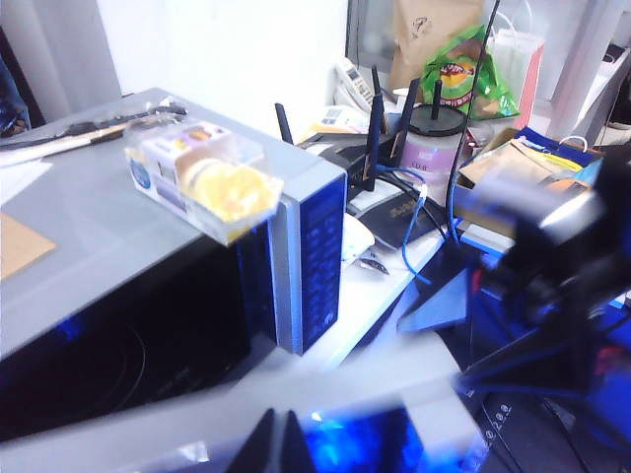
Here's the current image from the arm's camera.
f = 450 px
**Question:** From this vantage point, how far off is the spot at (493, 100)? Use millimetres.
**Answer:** approx. 956 millimetres

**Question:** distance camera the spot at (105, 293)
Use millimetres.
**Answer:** approx. 320 millimetres

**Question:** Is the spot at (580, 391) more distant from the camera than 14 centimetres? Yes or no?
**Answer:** yes

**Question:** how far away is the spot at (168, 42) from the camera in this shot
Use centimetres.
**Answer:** approx. 70.9 centimetres

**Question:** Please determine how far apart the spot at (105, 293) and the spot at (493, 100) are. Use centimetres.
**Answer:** approx. 88.3 centimetres

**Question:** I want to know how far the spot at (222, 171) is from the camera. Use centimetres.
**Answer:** approx. 36.5 centimetres

